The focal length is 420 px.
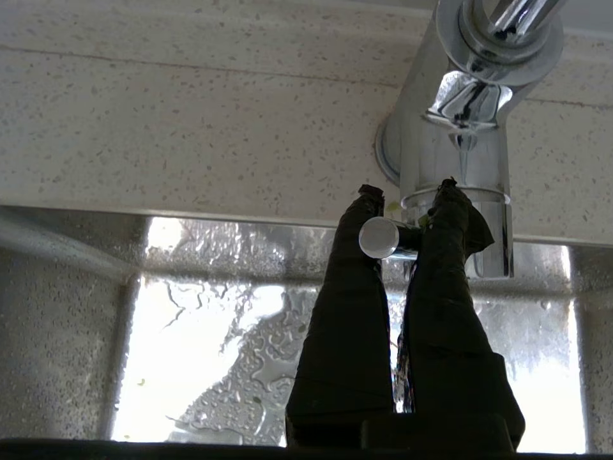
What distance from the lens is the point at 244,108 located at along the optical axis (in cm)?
23.5

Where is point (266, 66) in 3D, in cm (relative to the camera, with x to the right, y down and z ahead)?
(-2.1, -9.2, 23.8)

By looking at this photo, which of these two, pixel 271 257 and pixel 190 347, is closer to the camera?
pixel 271 257

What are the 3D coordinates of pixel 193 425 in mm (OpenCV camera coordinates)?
(-106, 188, 407)

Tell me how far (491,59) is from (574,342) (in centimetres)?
36.4

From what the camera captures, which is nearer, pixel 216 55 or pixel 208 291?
pixel 216 55

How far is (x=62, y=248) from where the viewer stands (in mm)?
308

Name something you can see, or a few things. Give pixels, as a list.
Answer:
- faucet lever (378, 237)

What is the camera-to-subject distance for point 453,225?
0.105m

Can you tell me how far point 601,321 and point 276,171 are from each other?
34.9 cm

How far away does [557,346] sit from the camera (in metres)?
0.381

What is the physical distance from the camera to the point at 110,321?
402 mm

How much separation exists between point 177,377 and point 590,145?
1.298 ft

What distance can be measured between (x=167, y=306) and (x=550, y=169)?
36.0 cm

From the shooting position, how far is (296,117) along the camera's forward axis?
0.233 meters

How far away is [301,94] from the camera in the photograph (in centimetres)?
23.5

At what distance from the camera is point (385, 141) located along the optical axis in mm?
219

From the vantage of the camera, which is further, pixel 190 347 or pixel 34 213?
pixel 190 347
